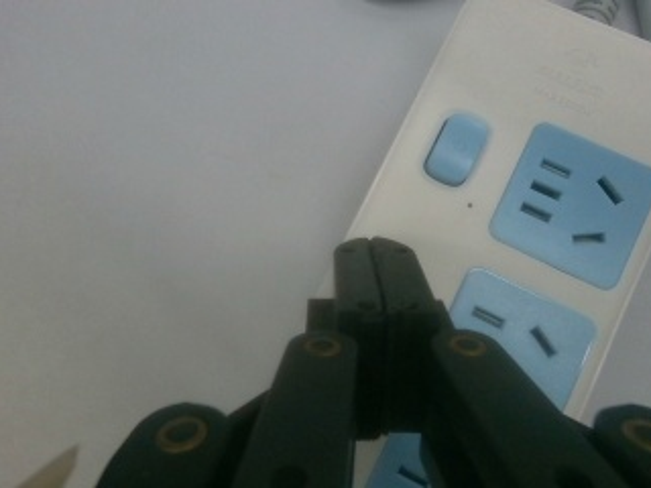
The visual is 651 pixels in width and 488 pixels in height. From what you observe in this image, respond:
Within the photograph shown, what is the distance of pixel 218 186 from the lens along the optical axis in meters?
0.150

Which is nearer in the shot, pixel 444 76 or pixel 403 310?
pixel 403 310

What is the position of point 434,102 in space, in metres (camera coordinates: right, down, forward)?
(0.029, -0.038, 0.118)

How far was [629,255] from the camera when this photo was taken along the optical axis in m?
0.108

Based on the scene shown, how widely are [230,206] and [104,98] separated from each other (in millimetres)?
61

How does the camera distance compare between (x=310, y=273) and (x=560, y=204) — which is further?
(x=310, y=273)

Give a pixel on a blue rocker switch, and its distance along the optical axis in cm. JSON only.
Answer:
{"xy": [456, 149], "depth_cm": 11.4}

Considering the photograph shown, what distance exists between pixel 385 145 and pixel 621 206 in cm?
7.1

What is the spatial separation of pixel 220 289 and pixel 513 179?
94mm

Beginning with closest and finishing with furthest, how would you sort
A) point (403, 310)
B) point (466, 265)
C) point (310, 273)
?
point (403, 310), point (466, 265), point (310, 273)

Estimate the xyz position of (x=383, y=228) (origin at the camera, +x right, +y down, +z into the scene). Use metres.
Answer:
(0.015, -0.004, 0.115)

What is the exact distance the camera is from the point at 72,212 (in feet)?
0.497

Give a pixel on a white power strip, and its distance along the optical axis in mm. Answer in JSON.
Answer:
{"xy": [552, 123], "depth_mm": 114}

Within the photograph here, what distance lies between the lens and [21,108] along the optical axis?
0.158 meters

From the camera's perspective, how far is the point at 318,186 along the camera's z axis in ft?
0.484

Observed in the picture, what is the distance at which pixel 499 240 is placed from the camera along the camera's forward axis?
0.365 ft

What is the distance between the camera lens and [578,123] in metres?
0.114

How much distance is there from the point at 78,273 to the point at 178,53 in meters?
0.084

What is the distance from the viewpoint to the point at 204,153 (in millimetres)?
152
